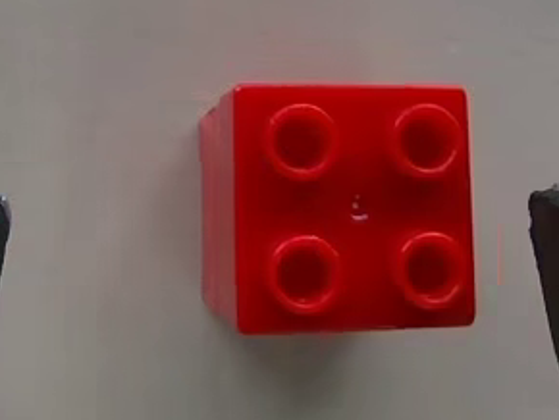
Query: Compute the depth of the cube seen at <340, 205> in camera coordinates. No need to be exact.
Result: 11 cm
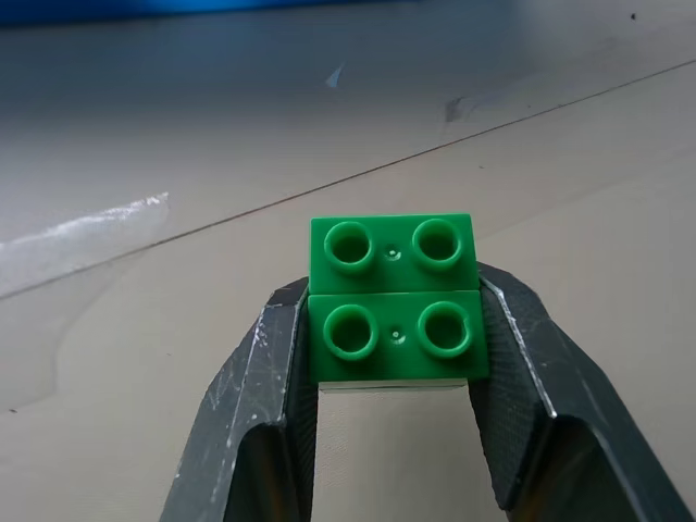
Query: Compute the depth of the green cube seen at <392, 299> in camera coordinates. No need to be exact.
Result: 8 cm
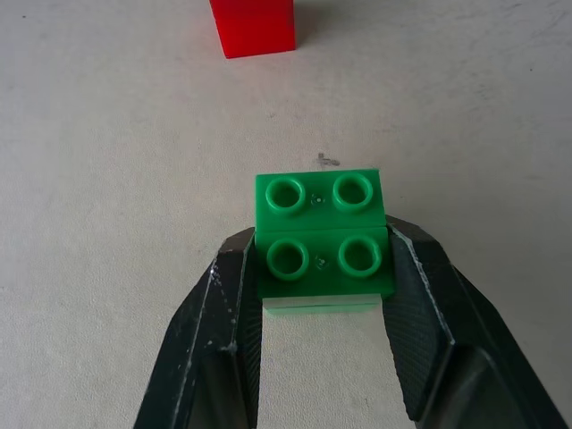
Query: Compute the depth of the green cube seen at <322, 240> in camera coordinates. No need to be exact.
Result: 9 cm
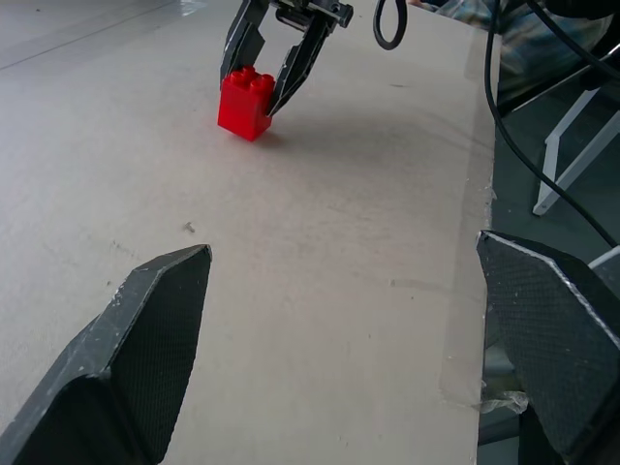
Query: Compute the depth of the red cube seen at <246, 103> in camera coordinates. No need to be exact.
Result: 25 cm
